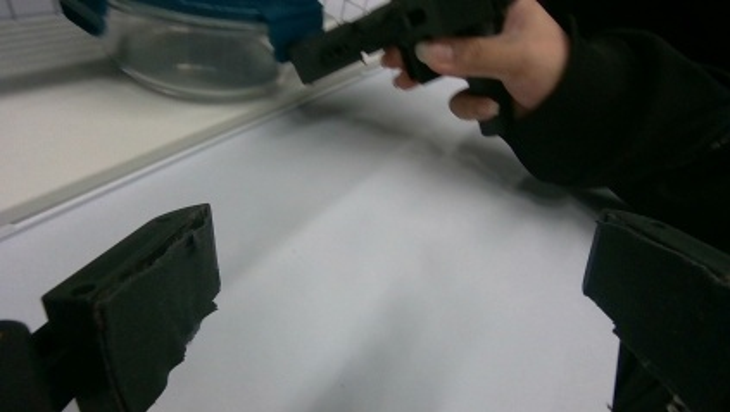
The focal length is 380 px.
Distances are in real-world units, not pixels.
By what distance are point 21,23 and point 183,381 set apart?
270mm

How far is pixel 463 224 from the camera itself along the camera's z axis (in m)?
0.255

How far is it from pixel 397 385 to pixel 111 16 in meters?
0.248

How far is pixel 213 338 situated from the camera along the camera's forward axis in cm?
16.0

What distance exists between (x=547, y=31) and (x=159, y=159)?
239 mm

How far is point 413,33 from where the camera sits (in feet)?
0.668

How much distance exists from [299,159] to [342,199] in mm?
43

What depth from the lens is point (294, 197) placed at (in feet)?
0.756

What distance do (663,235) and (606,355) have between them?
0.583 ft

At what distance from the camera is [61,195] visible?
0.580 feet

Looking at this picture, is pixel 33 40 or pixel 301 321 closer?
pixel 301 321

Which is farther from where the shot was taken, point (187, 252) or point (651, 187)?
point (651, 187)

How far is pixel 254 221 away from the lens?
21.0 centimetres

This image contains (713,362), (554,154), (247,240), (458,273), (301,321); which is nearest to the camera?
(713,362)

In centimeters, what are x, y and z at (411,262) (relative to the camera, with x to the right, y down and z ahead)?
(2.7, 3.3, 22.0)

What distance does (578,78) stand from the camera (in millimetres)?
225

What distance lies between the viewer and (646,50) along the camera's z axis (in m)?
0.229

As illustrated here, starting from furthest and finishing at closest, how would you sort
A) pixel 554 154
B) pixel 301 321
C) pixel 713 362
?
pixel 554 154 > pixel 301 321 > pixel 713 362

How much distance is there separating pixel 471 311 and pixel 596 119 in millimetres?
145

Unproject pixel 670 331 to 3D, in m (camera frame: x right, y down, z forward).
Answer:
(0.057, 0.023, 0.069)

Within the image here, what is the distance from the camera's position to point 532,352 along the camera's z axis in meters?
0.199

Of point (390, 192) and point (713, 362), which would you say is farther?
point (390, 192)

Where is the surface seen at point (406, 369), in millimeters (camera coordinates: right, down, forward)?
(19, 76, 174)
